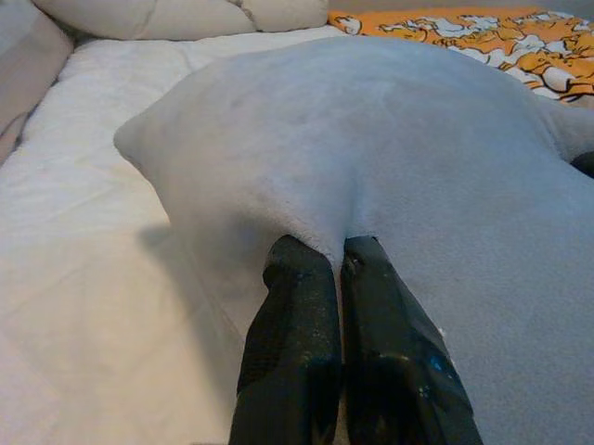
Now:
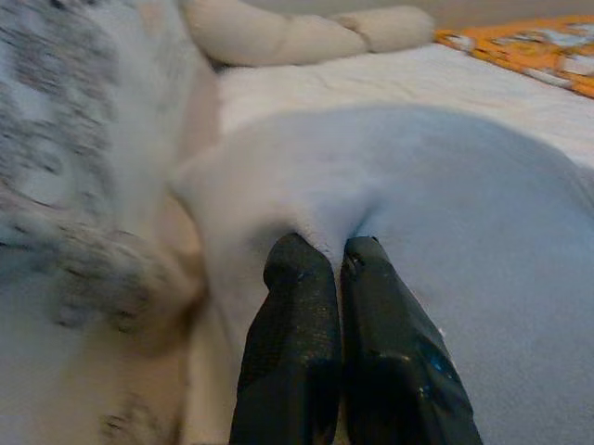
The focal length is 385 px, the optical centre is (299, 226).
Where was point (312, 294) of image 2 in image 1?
on the gripper
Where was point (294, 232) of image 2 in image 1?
moved
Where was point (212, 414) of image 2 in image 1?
out of view
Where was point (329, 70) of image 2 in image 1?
[200, 48]
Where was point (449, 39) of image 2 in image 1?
[340, 21]
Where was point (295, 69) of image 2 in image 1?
[164, 45]
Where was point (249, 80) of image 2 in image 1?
[106, 53]
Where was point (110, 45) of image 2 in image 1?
out of view
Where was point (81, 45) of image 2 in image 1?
out of view
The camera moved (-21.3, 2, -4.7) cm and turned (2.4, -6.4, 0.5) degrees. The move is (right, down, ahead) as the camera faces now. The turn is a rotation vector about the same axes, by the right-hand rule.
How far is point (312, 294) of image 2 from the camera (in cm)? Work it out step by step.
Same point in image 1: it moves with the camera, so can't triangulate
Depth by eye ≈ 7.0 cm
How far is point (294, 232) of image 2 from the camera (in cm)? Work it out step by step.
Same point in image 1: it moved, so can't triangulate
Depth by eye ≈ 9.1 cm
